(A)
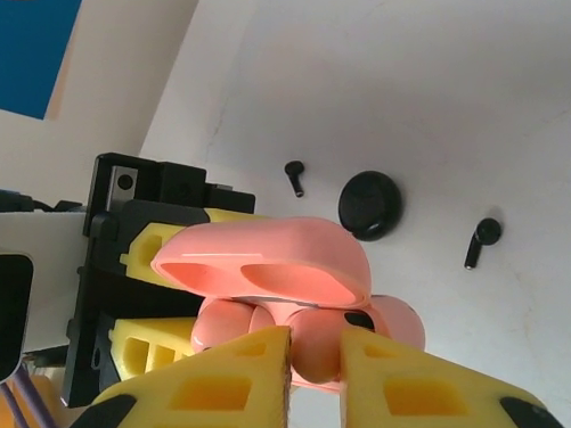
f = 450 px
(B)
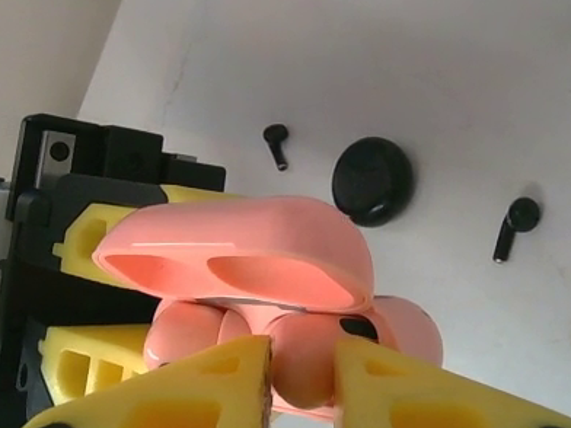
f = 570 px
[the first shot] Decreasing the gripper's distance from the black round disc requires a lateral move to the right.
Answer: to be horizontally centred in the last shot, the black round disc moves left.
